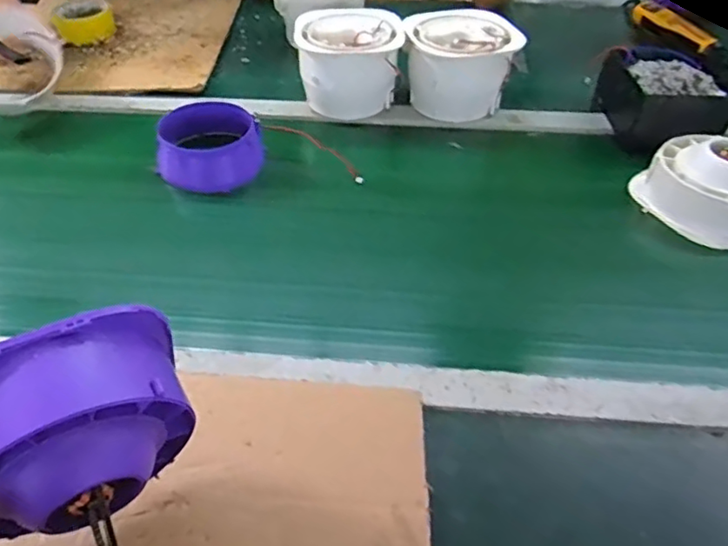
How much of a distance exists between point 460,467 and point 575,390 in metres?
0.119

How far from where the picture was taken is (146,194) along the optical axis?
678 millimetres

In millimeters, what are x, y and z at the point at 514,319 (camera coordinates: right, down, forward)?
(142, 44, 570)

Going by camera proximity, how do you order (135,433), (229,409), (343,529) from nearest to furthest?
(135,433) → (343,529) → (229,409)

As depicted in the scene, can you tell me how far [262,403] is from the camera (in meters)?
0.453

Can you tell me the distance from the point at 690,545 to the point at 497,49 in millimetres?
564

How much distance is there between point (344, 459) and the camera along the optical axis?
0.426m

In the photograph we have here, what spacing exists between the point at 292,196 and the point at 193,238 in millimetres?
132

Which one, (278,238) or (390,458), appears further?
(278,238)

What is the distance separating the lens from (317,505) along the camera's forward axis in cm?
40.1

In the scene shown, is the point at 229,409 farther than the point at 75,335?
Yes

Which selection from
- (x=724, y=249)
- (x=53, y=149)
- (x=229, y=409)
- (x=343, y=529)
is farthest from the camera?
(x=53, y=149)

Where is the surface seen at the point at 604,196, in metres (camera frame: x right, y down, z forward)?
(0.279, -0.090, 0.705)

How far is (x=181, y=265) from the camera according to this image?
605 mm

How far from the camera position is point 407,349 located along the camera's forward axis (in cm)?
53.1

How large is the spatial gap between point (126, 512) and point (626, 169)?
25.76 inches

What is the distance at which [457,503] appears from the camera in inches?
16.77

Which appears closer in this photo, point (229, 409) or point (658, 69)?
point (229, 409)

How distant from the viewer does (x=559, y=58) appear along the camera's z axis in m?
0.977

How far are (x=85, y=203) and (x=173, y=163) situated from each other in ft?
0.366

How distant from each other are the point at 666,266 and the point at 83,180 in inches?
26.08

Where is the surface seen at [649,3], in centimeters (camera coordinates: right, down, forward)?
(46.9, -44.5, 100.6)

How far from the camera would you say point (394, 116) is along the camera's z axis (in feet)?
2.611
